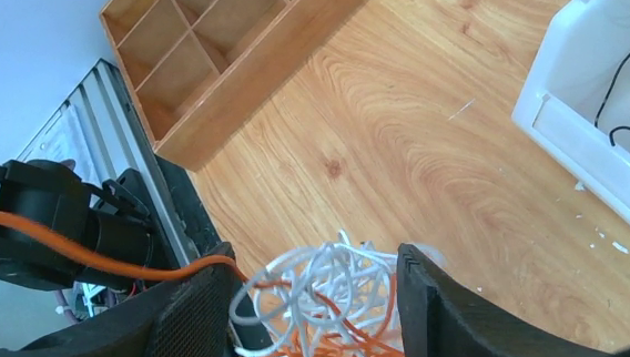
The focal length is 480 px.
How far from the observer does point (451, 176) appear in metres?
0.31

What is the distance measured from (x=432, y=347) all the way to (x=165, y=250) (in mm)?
376

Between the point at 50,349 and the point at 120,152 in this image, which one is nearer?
the point at 50,349

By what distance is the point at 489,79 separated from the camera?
1.059ft

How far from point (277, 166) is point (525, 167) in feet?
0.65

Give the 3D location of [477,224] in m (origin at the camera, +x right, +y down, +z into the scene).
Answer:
(0.102, 0.029, 0.294)

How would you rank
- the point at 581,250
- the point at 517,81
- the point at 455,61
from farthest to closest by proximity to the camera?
1. the point at 455,61
2. the point at 517,81
3. the point at 581,250

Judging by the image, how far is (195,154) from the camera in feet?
1.45

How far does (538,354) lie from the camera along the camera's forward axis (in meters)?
0.06

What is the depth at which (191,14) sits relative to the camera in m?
0.49

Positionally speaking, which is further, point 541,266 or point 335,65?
point 335,65

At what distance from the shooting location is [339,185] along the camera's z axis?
36.2cm

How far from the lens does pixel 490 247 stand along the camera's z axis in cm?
28.4

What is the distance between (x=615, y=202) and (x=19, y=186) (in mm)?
370

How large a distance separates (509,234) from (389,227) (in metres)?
0.08

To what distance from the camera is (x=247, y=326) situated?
37.8cm

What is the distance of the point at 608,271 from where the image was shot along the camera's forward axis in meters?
0.25

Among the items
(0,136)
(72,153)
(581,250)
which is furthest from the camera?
(0,136)

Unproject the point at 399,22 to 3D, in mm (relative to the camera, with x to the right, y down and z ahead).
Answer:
(69, -125, 384)

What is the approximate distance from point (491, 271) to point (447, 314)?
211 millimetres

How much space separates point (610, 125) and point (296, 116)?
23.6cm

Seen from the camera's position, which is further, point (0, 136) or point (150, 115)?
point (0, 136)

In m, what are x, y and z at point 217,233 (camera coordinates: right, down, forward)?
(-0.085, 0.049, 0.424)
